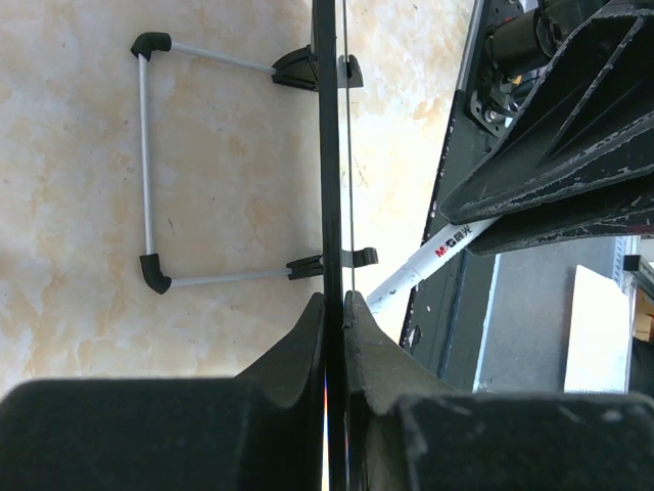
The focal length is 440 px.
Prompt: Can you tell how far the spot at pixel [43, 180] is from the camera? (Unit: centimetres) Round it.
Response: ~24 centimeters

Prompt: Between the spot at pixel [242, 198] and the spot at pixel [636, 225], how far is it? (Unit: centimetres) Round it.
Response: ~24 centimeters

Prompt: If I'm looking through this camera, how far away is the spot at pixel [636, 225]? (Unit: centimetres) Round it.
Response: ~12 centimeters

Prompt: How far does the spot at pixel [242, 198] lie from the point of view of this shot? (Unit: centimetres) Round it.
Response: ~31 centimeters

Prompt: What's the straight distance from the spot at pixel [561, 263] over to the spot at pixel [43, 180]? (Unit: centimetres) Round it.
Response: ~61 centimeters

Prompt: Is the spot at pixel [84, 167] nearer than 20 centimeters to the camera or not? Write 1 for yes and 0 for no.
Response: 0

